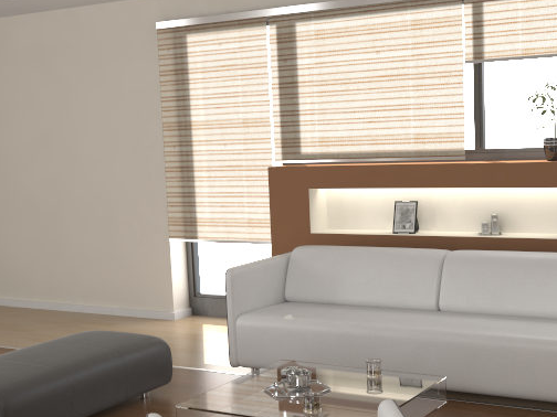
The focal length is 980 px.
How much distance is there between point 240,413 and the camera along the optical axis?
411 cm

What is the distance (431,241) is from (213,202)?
5.89 feet

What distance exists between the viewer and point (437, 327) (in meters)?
5.25

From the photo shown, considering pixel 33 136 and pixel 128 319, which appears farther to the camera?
pixel 33 136

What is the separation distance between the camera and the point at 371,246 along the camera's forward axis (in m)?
6.64

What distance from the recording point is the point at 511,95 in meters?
6.41

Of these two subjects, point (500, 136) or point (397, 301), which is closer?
point (397, 301)

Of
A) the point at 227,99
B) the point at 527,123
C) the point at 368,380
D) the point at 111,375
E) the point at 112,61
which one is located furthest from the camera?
the point at 112,61

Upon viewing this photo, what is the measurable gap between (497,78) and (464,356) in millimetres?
2162

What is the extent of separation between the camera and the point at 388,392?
14.2ft

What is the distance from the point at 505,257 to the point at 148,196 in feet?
10.4

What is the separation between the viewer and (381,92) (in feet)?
21.6

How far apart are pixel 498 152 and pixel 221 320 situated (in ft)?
8.33

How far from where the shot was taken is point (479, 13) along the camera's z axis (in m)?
6.20

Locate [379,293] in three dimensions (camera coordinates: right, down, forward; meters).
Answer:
(0.61, 0.52, 5.95)

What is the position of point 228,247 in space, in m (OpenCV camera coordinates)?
(-0.40, 0.31, 7.69)

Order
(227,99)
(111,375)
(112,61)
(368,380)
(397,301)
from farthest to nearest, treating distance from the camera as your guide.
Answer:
(112,61), (227,99), (397,301), (111,375), (368,380)

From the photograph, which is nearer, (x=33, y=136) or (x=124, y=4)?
(x=124, y=4)

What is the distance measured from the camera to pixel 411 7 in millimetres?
6422

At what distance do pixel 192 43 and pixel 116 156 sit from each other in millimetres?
1166

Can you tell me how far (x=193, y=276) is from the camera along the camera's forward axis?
7858 mm

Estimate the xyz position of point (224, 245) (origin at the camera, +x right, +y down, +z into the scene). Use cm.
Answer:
(-42, 29, 771)

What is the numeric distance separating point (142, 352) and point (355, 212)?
7.27 feet
